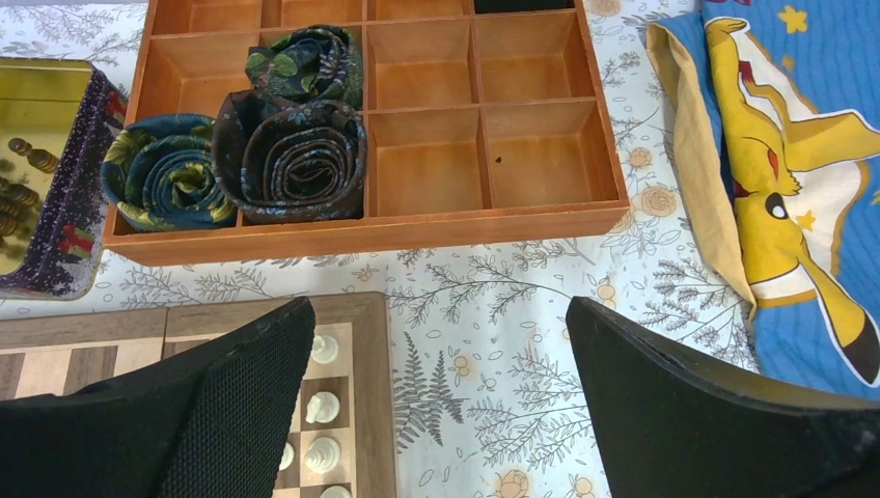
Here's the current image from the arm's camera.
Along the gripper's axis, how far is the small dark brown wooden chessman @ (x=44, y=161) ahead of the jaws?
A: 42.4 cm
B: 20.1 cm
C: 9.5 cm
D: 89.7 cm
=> B
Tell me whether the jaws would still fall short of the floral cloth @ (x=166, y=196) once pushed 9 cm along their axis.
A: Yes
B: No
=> A
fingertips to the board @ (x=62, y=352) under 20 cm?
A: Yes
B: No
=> B
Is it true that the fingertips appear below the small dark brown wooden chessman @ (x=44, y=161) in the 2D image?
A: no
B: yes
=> B
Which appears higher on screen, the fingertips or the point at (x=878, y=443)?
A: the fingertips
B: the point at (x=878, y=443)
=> A
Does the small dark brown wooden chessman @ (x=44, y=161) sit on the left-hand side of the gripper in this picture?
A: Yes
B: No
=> A
